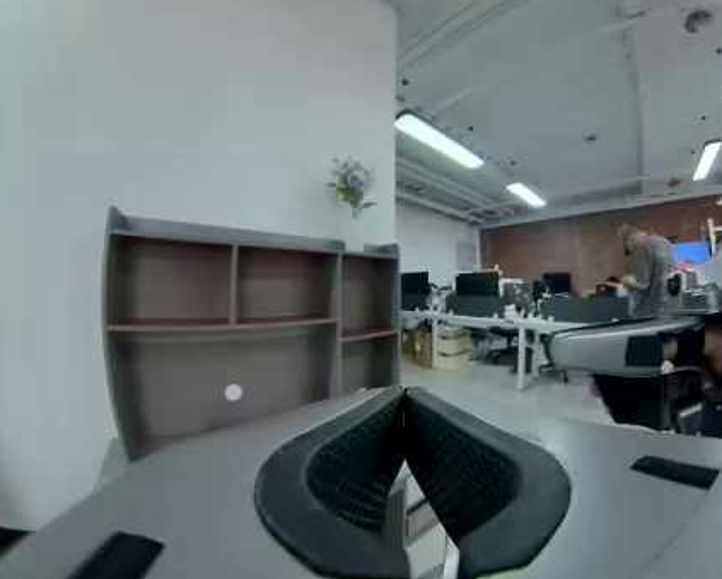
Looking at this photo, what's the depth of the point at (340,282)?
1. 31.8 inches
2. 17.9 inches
1
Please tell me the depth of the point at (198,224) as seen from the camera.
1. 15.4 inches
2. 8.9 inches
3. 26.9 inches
3
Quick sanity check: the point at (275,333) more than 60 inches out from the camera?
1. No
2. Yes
1
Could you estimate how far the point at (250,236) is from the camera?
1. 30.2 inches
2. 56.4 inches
1
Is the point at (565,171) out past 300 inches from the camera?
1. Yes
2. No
2
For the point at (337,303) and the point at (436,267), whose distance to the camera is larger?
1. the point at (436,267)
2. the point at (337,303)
1
